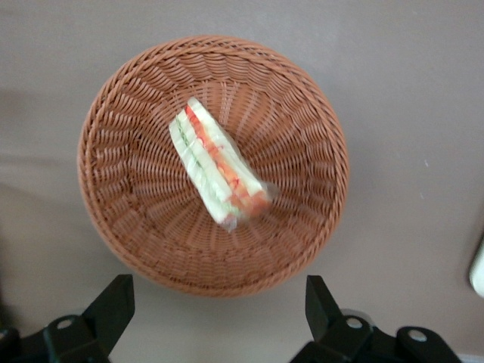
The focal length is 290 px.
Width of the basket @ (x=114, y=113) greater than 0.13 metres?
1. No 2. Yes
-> 2
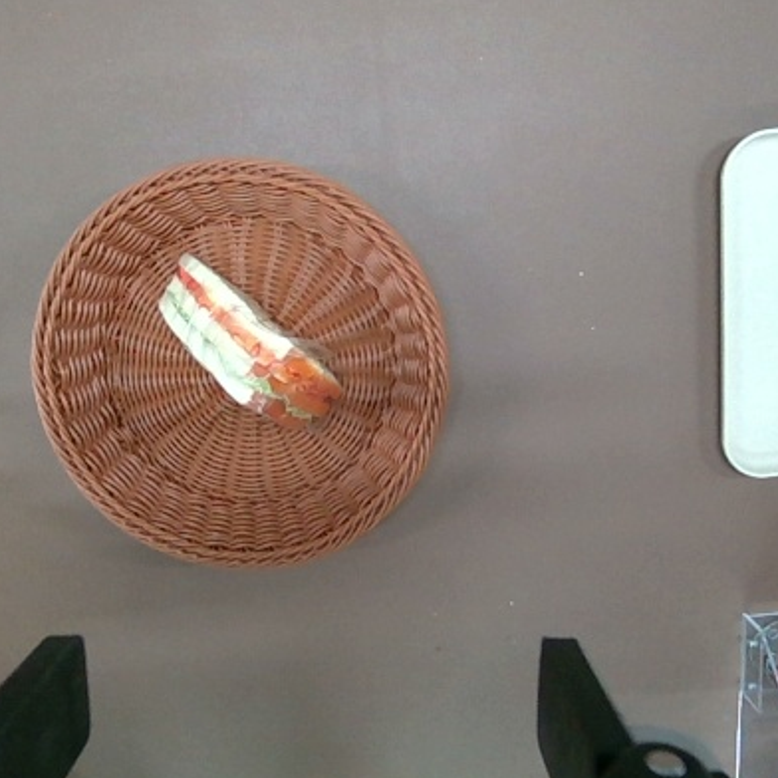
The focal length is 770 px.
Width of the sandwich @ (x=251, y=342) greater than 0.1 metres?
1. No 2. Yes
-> 1
